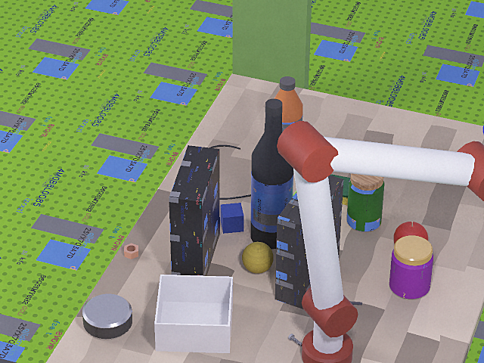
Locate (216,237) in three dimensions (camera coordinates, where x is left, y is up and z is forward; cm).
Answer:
(4.6, -10.2, 278.1)

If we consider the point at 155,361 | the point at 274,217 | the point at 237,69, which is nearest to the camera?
the point at 155,361

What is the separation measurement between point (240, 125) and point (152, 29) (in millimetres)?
1904

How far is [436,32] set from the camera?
4924 mm

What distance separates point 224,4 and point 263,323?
2.563 m

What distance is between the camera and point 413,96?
4.641m

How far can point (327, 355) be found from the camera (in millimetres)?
2520

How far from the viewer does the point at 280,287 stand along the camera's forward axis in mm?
2652

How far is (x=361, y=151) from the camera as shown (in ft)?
7.381

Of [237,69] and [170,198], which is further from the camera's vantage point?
[237,69]

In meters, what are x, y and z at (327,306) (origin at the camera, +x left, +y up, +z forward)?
(-0.138, -0.203, 2.454)

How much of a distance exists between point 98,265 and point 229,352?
1.503 m

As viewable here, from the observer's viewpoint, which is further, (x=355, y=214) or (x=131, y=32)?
(x=131, y=32)

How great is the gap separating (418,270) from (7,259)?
1696mm

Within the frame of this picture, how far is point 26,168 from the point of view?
14.282ft

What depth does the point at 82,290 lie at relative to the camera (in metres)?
3.950

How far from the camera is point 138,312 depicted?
8.693 ft

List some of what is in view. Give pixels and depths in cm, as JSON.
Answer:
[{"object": "bottle", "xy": [269, 178], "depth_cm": 268.2}]
